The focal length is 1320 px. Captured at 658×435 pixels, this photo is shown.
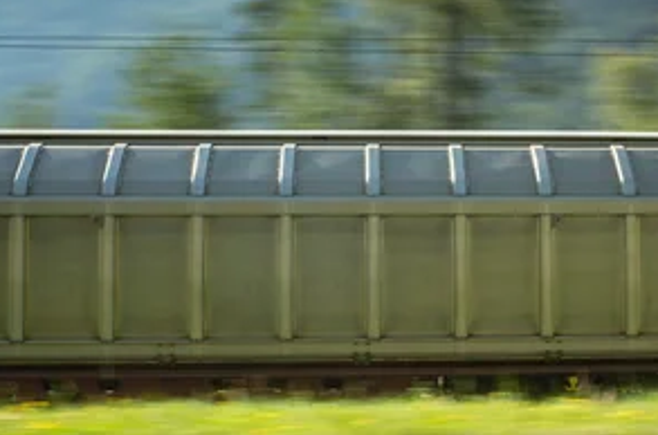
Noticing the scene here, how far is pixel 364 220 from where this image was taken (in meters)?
15.4

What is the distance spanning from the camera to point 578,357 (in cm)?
1539

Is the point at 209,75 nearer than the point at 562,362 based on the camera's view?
No

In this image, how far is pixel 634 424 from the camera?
872 centimetres

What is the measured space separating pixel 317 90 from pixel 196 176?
3047 centimetres

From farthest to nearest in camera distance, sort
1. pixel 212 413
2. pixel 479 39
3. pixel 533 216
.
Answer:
pixel 479 39 → pixel 533 216 → pixel 212 413

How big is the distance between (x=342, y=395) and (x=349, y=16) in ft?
131

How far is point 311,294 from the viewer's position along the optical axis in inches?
609

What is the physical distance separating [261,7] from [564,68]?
1455cm

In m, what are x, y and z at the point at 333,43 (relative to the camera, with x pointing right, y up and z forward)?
(0.17, 6.39, 48.40)

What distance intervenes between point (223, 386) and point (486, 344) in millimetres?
3141

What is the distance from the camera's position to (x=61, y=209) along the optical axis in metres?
15.5

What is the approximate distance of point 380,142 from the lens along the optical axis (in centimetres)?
1586

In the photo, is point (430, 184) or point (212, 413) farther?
point (430, 184)

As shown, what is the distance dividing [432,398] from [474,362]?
3.91ft

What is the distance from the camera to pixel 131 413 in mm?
10469

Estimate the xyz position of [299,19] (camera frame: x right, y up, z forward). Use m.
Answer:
(-1.17, 8.02, 53.31)

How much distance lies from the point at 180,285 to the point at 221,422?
20.7ft

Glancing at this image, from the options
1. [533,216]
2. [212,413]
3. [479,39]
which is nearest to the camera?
[212,413]

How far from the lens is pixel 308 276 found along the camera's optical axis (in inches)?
609

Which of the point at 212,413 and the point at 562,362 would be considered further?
the point at 562,362

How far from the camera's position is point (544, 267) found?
602 inches

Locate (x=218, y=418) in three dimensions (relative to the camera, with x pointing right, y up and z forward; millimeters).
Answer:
(-803, -1478, 9849)
